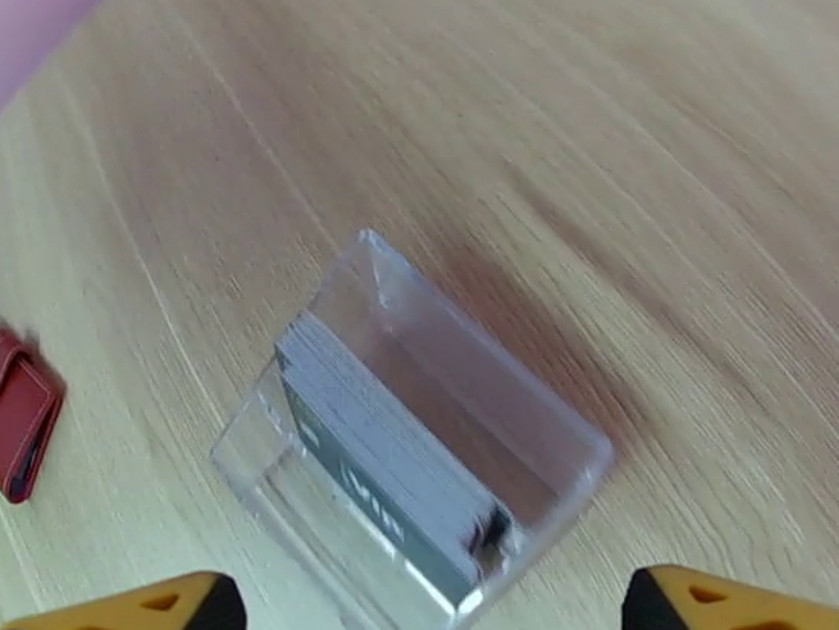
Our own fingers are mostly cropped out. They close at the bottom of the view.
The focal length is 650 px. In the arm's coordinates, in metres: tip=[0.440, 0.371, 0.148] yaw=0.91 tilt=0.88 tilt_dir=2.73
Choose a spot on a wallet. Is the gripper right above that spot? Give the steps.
Wallet: pixel (3, 401)
Spot straight below the gripper: (549, 555)
Offset right in the image ≈ -0.302 m
Offset up in the image ≈ 0.062 m
Image right, in the arm's axes = (cos(yaw), sin(yaw)) = (cos(0.91), sin(0.91)) = (0.614, 0.790)
Image up, in the arm's axes = (-sin(yaw), cos(yaw)) = (-0.790, 0.614)
Move = offset right * image right + offset up * image up = -0.302 * (0.614, 0.790) + 0.062 * (-0.790, 0.614) = (-0.234, -0.201) m
Target = tip + move = (0.440, 0.371) + (-0.234, -0.201) = (0.206, 0.170) m
Distance to move = sqrt((-0.234)^2 + (-0.201)^2) = 0.308 m
Lined up (within 0.02 m)? 0.308 >= 0.02, so no
